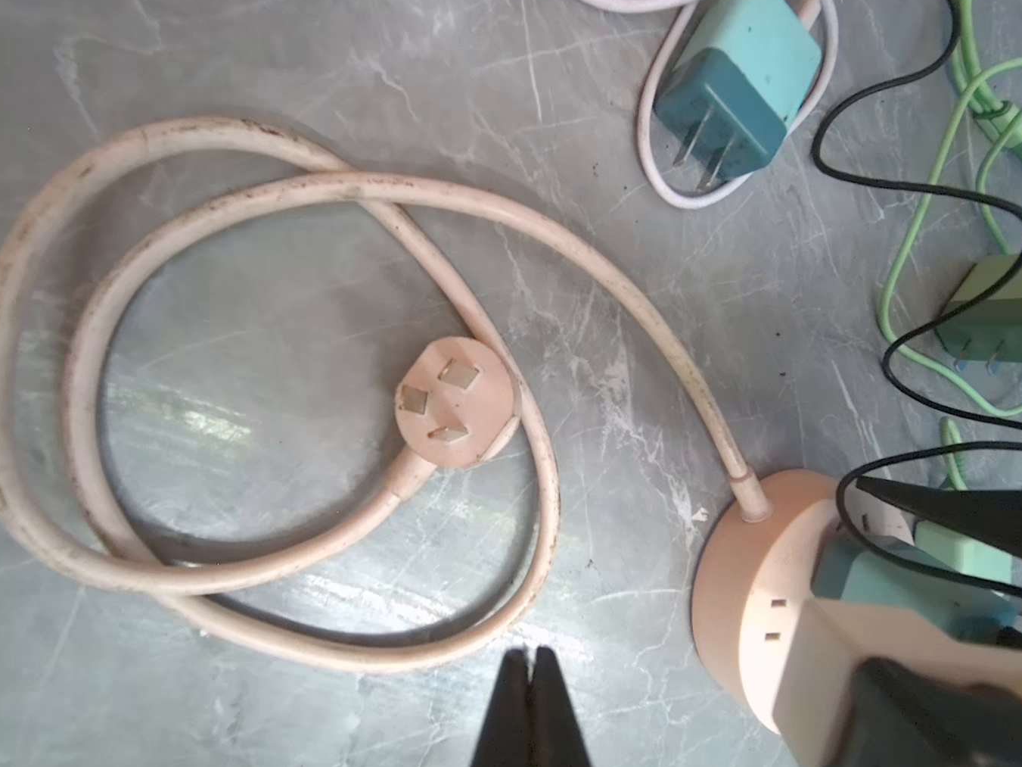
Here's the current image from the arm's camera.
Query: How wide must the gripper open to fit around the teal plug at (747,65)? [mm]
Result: 43
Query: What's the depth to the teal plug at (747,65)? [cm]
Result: 16.5
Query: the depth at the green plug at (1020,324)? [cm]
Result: 22.1
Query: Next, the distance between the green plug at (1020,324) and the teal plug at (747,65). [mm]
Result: 169
